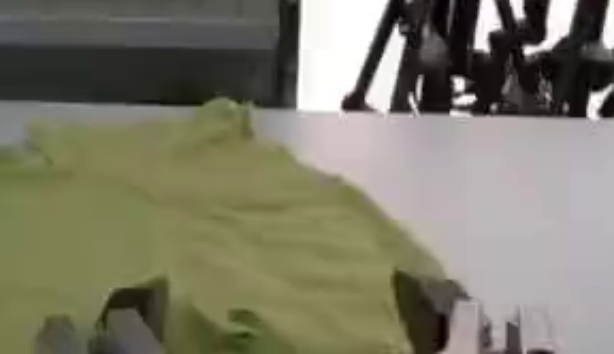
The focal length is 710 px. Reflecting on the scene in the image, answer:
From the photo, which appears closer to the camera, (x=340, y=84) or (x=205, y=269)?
(x=205, y=269)

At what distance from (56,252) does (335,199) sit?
150 mm

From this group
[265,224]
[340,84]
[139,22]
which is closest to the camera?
[265,224]

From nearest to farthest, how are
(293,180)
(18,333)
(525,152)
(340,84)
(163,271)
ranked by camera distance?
(18,333) → (163,271) → (293,180) → (525,152) → (340,84)

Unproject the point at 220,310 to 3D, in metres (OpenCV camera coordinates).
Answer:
(-0.037, 0.057, 0.304)

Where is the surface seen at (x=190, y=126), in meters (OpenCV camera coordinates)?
(-0.079, -0.034, 0.477)

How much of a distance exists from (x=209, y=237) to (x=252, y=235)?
0.071 feet

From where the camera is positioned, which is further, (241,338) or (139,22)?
(139,22)

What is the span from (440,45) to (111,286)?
82.7 cm

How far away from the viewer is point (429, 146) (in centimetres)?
46.9

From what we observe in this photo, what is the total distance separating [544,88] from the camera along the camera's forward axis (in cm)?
118.1

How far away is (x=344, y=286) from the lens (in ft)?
1.068

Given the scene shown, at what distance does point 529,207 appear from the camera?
40.1cm

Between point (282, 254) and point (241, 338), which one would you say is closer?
point (241, 338)

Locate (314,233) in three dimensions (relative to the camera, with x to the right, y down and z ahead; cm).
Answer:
(0.3, 2.8, 36.3)

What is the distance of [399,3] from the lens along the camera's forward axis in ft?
4.023

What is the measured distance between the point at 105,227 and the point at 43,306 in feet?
0.224

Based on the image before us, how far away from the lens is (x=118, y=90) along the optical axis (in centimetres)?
133.5

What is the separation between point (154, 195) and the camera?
1.295ft

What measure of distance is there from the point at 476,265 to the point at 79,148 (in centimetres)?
25.0

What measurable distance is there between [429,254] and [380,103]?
41.81 inches

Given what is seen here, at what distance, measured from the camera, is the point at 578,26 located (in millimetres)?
1123

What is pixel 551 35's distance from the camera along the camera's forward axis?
3.786 feet
